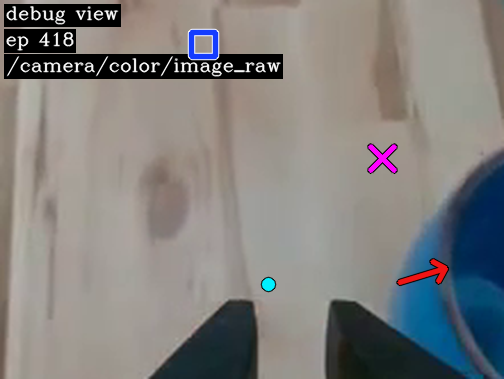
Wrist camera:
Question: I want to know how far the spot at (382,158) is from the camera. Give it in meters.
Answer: About 0.33 metres.

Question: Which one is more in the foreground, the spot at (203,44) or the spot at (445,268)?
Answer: The spot at (445,268).

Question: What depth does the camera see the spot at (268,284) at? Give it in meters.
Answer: About 0.31 metres.

